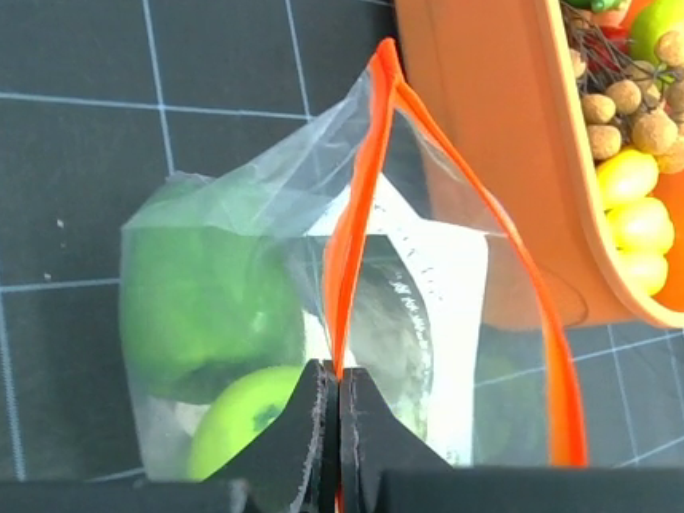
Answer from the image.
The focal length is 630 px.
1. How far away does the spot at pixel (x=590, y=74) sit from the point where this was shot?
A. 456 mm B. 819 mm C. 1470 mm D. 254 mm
A
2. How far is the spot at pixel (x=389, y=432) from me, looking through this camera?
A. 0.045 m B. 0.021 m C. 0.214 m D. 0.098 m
D
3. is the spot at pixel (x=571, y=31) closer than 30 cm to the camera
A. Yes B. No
B
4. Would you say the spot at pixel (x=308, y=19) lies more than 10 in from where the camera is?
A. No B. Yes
B
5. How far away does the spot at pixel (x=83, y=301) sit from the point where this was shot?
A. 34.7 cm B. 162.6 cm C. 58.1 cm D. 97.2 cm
A
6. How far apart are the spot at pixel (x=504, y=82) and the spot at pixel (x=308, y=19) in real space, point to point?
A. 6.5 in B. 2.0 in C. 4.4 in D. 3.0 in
A
